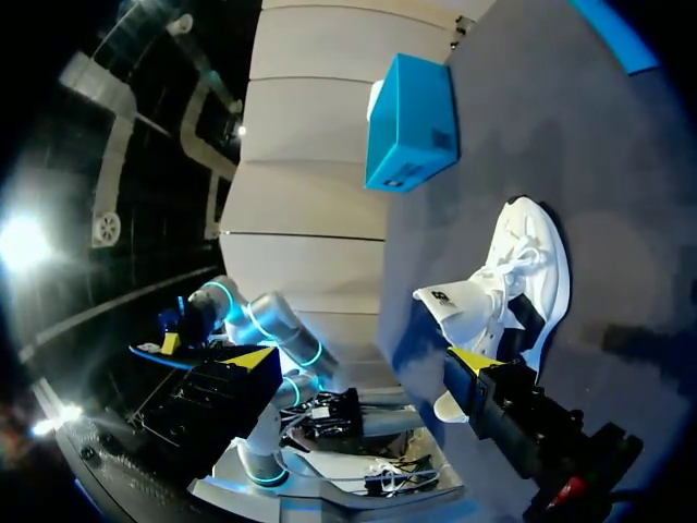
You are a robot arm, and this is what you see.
more distant: pixel (418, 384) or pixel (501, 197): Pixel (418, 384)
farther one between pixel (450, 303) and pixel (509, 189): Pixel (509, 189)
pixel (450, 303) distance from pixel (335, 236): 1.565 metres
pixel (335, 236)-pixel (469, 96) closer to camera: Pixel (469, 96)
depth reading for pixel (175, 279): 3.921 metres
